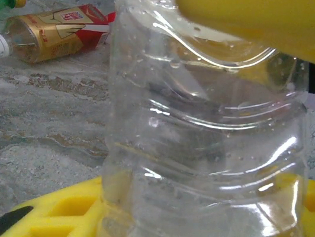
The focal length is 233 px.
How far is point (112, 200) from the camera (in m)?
0.070
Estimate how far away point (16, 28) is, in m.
0.305
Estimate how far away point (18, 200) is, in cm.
23.7
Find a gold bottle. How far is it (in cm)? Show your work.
Pixel: (52, 32)
Edges: (53, 11), (60, 56)
Span in the image = √((60 − 53)² + (56 − 11)²) = 46 px
Real span ≈ 6.6 cm
Depth = focal length × real span / span in the image = 233 × 6.6 / 46 = 33.4 cm
